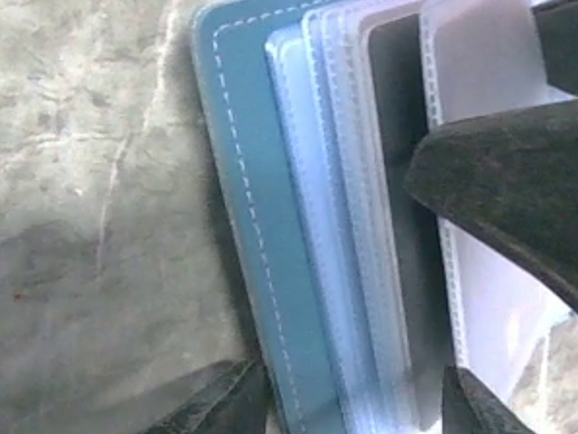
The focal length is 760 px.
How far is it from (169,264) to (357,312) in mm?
38

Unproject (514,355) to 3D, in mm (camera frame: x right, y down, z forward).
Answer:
(53, 32, 171)

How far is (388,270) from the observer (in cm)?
14.3

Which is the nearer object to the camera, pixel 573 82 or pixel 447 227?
pixel 447 227

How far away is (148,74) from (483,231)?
0.063 metres

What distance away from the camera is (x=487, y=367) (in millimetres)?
159

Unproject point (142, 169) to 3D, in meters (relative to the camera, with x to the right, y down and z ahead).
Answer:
(-0.025, -0.008, 0.139)

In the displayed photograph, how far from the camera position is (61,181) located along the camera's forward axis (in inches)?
5.18

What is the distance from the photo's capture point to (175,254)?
14.6 cm

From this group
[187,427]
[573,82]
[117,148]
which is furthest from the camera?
[573,82]

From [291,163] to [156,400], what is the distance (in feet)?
0.177

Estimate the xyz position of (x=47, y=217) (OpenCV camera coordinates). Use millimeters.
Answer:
(-39, 1, 132)

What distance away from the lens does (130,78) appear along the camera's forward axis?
0.134 metres

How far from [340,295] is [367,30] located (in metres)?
0.050

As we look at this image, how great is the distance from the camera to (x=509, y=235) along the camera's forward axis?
0.405 feet

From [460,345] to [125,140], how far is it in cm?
7.4

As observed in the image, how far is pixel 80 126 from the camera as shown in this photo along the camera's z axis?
0.131 metres

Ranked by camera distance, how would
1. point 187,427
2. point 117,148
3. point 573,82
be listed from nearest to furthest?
point 187,427 < point 117,148 < point 573,82

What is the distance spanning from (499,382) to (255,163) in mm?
77

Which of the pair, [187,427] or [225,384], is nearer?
[187,427]

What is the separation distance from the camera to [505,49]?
15.1 cm

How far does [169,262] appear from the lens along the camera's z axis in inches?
5.72
